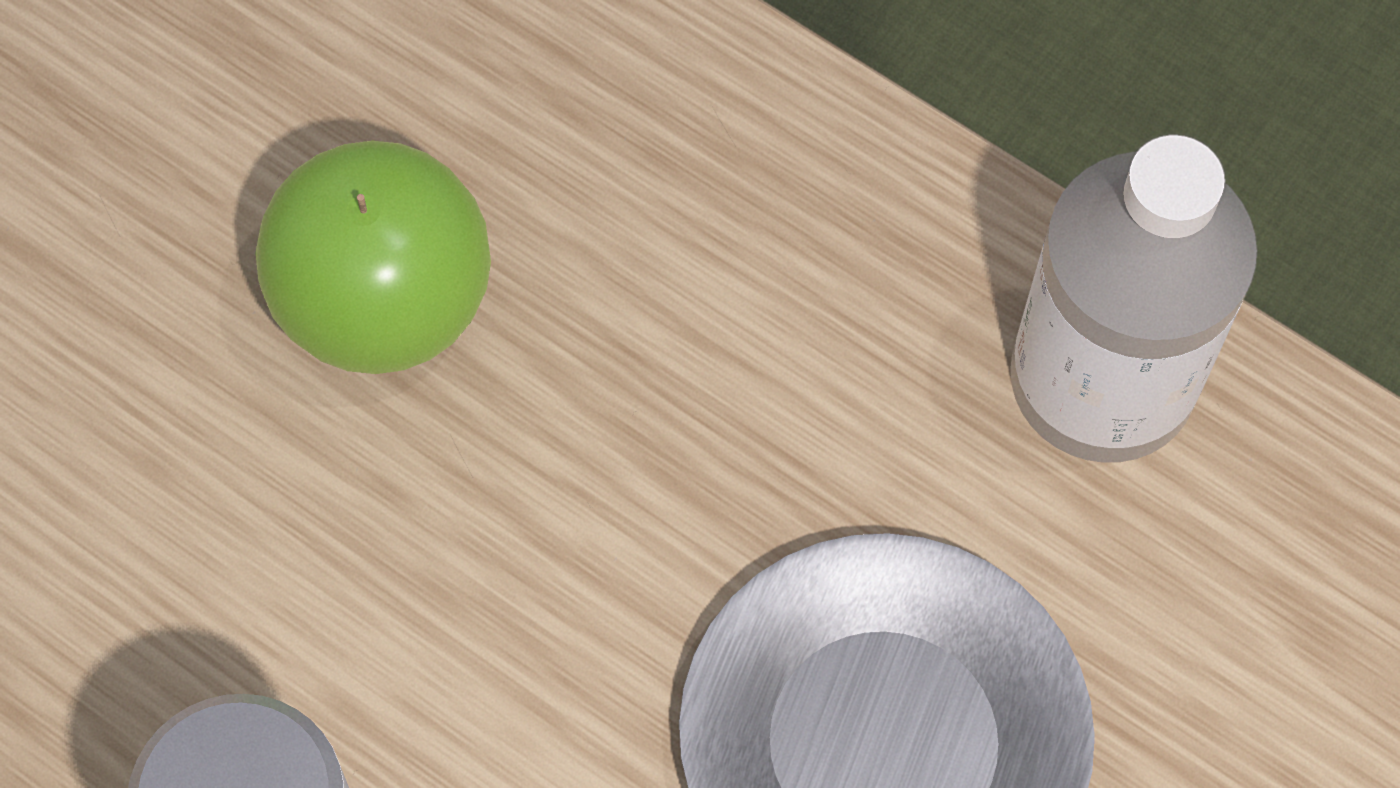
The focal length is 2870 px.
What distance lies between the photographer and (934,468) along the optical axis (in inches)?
41.05

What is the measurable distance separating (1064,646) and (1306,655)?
0.297 feet

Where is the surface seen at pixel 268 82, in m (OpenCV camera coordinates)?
(-0.166, -0.120, 1.100)

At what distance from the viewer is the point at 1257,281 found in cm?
209.8

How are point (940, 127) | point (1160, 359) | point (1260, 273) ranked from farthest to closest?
point (1260, 273) → point (940, 127) → point (1160, 359)

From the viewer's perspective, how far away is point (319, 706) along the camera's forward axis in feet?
3.300

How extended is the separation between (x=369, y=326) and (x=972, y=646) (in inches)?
9.42

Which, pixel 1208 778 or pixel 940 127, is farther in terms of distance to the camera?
pixel 940 127

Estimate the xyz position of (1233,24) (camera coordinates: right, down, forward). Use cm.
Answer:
(40.6, -28.1, 217.9)

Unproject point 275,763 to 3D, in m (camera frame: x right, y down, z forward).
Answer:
(-0.129, 0.113, 0.873)

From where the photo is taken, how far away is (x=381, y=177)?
100.1 centimetres

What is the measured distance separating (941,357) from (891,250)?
47mm

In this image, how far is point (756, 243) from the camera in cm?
107.6

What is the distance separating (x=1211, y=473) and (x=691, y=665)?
0.206m

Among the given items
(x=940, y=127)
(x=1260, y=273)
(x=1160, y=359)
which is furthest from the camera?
(x=1260, y=273)

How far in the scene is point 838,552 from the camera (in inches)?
39.81

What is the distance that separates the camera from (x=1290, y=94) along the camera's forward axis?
215.7cm

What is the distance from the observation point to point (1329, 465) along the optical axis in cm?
104.5

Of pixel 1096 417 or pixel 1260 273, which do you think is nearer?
pixel 1096 417

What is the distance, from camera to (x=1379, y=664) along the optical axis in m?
1.016

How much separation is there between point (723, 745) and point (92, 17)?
38.1cm

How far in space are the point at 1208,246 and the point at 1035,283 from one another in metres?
0.078
